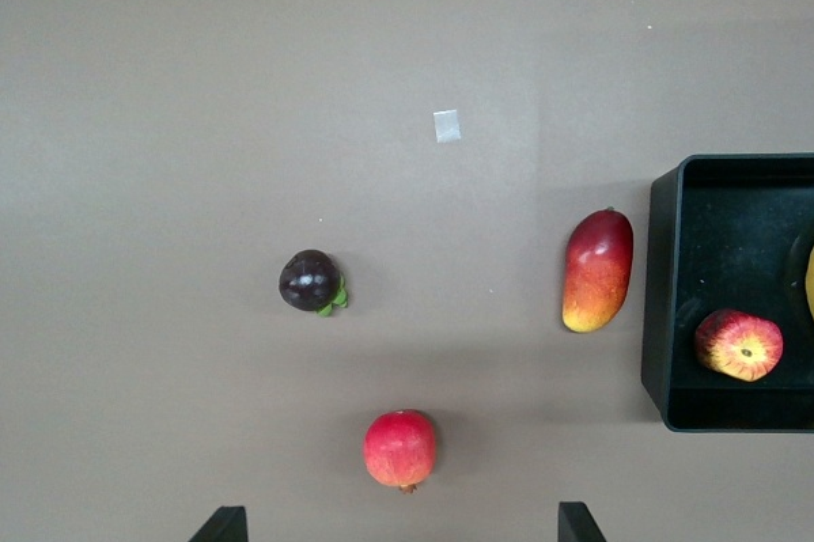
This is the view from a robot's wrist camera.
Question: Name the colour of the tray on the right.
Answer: The tray is black.

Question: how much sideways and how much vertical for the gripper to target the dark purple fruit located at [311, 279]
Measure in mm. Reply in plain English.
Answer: For a straight-on approach to the dark purple fruit located at [311, 279], shift the end effector 114 millimeters to the left and 68 millimeters up.

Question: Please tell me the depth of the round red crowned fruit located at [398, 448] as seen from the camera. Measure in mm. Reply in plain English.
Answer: Measured from the camera, the round red crowned fruit located at [398, 448] is 528 millimeters away.

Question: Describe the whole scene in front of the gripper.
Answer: Several pieces of fruit or realistic replicas lie on a plain grey-brown surface, including a dark purple one with green leaves, a round red one with a small crown and a mango-like one. On the right, a black tray holds a red and yellow fruit and part of a yellow item cut off by the edge of the photo. A small pale square is stuck to the surface near the top, and two dark gripper tips show at the bottom.

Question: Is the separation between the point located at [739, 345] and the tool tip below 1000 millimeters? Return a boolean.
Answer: true

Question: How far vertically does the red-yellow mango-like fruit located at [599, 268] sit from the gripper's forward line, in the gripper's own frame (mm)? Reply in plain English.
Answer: In the tool frame, the up-or-down offset from the tool line to the red-yellow mango-like fruit located at [599, 268] is 79 millimeters up.

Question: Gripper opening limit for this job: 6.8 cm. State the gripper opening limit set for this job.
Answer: The gripper opening limit is 6.8 cm.

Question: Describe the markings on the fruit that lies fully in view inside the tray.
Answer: It has red streaks spreading out from a yellow patch with a small dark spot in it.

